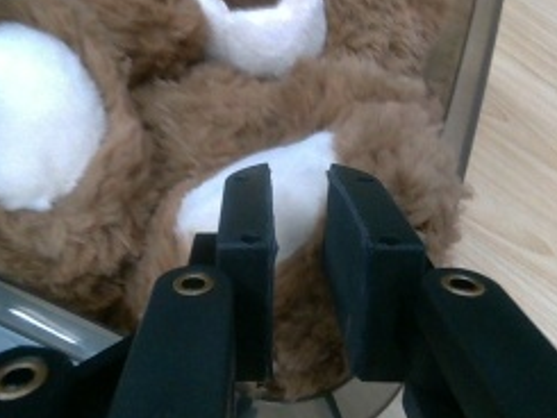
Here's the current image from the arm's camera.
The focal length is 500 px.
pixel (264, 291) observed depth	77 mm
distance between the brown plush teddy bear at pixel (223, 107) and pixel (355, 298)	113 mm
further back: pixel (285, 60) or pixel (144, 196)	pixel (285, 60)
